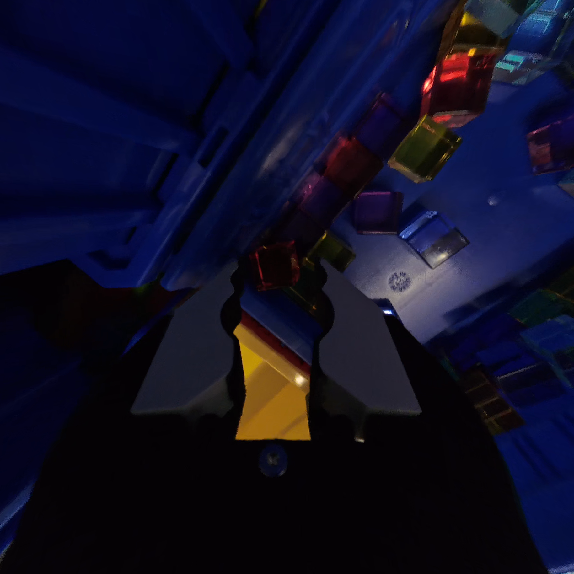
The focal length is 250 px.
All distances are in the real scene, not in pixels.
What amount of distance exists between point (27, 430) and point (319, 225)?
0.166 meters

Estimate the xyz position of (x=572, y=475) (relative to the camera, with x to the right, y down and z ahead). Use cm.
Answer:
(13.7, 9.1, 12.5)

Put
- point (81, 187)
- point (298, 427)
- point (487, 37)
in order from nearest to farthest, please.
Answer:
point (81, 187) → point (487, 37) → point (298, 427)

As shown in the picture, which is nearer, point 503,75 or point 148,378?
point 148,378

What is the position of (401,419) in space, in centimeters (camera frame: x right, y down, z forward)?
(2.7, 3.2, 6.2)

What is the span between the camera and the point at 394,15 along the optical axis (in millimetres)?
84

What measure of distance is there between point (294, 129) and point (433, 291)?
0.148 m

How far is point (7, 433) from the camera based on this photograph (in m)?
0.092

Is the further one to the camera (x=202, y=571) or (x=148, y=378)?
(x=148, y=378)

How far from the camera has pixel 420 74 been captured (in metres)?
0.142

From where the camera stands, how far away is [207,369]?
7.3 cm

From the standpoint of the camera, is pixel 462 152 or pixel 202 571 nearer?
pixel 202 571

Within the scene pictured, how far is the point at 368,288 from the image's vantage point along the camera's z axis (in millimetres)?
187

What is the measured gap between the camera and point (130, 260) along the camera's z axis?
107mm

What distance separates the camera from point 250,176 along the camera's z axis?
0.090m

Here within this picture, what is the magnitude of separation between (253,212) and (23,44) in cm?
8.0

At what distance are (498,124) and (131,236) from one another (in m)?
0.200

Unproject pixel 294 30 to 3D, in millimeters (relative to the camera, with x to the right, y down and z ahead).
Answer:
(2, -73, 72)

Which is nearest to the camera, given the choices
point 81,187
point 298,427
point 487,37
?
point 81,187

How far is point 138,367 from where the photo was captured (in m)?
0.073

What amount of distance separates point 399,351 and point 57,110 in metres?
0.100

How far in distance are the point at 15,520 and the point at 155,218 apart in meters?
0.125

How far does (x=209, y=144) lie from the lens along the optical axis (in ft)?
0.276
